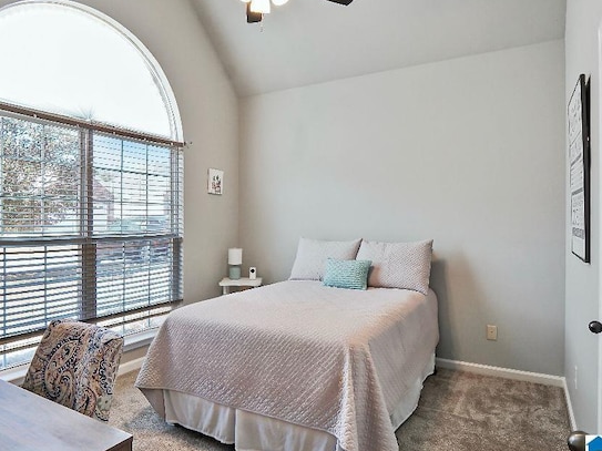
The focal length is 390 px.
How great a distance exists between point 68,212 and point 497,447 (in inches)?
124

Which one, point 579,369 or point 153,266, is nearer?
point 579,369

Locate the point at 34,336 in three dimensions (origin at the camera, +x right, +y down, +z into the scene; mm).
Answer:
(-1778, 743, 2726)

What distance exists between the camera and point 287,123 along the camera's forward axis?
4188 mm

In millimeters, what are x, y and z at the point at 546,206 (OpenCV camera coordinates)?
(1890, -145, 2957)

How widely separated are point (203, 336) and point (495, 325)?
2.33 metres

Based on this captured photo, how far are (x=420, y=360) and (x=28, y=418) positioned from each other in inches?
88.5

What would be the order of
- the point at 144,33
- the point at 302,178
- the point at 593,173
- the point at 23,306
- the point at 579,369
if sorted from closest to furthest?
the point at 593,173 → the point at 579,369 → the point at 23,306 → the point at 144,33 → the point at 302,178

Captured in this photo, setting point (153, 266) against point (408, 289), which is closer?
point (408, 289)

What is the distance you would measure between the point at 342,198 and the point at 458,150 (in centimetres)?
116

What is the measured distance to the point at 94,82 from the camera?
3146 mm

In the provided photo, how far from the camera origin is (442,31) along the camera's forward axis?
125 inches

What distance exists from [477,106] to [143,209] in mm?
2969

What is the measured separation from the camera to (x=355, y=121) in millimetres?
3791

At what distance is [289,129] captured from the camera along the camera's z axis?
417 cm

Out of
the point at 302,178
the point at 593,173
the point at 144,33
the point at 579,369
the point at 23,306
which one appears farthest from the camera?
the point at 302,178

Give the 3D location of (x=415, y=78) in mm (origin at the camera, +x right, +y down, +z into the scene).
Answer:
(1028, -1323, 3493)

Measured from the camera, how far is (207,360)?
7.24 ft

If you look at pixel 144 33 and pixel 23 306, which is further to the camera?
pixel 144 33

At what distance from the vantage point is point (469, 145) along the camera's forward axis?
325cm

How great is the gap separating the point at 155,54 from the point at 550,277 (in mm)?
3730

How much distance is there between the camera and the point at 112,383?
1358 millimetres

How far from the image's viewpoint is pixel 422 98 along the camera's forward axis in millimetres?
3455
